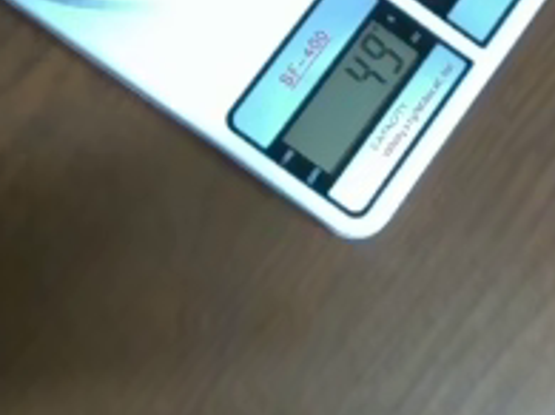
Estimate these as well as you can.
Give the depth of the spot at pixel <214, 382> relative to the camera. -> approximately 30.5 cm
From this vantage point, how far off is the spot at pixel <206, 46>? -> approximately 30.5 cm
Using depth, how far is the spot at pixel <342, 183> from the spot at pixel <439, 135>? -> approximately 3.6 cm
